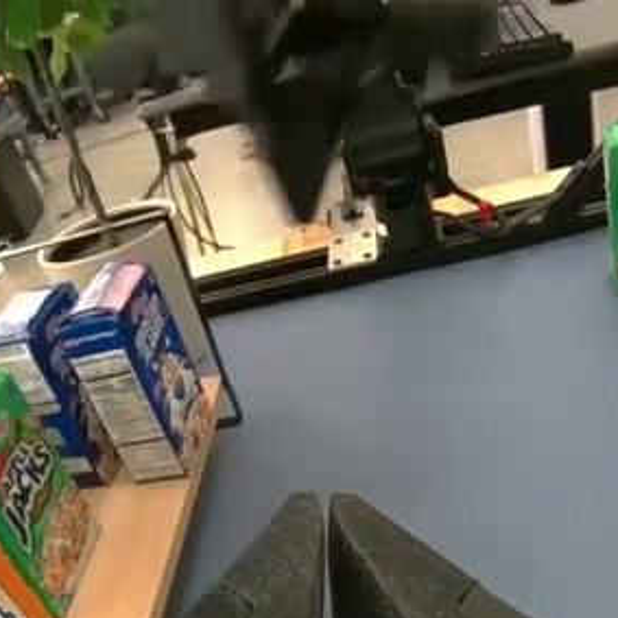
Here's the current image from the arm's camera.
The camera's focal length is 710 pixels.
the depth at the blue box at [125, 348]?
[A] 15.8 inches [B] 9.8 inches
[A] 15.8 inches
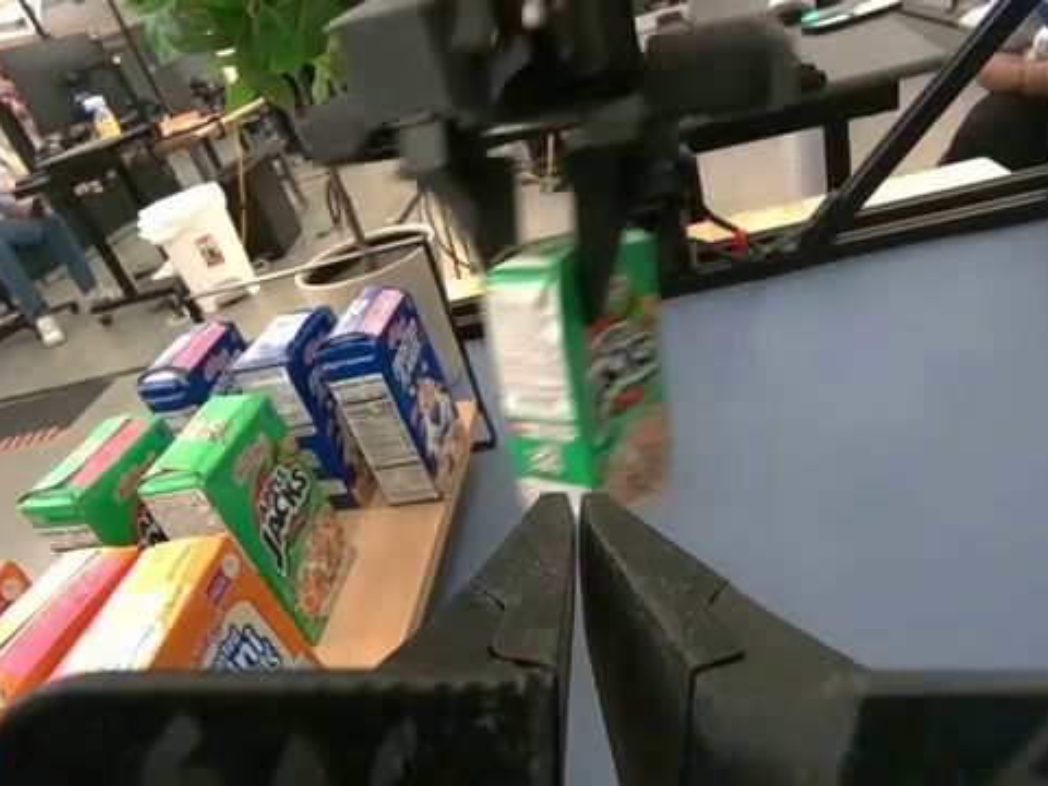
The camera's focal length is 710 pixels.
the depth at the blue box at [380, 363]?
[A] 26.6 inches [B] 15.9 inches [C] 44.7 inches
[B] 15.9 inches
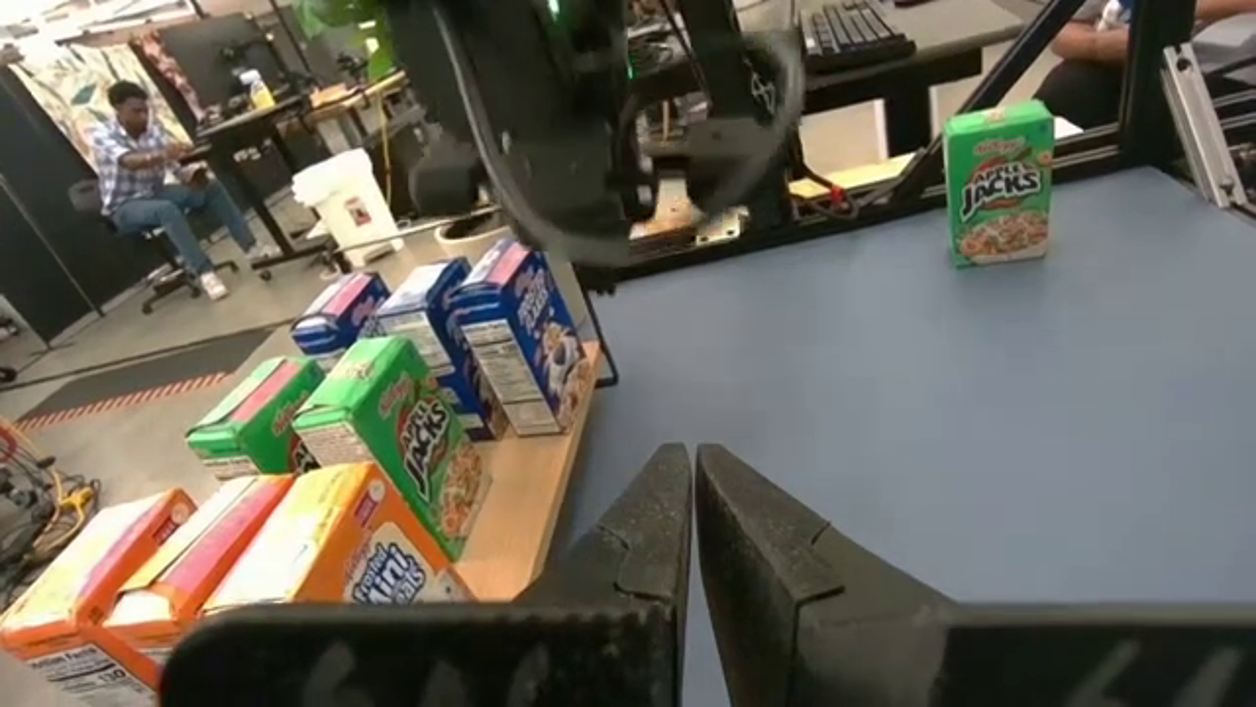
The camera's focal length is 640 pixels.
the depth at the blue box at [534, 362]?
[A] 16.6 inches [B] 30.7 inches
[A] 16.6 inches
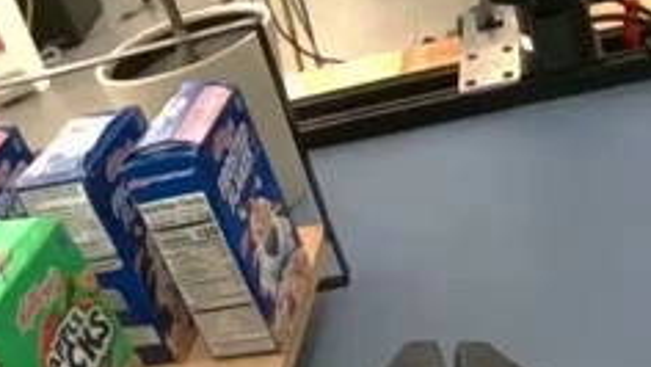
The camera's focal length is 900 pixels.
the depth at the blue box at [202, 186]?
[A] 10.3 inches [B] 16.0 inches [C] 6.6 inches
[B] 16.0 inches
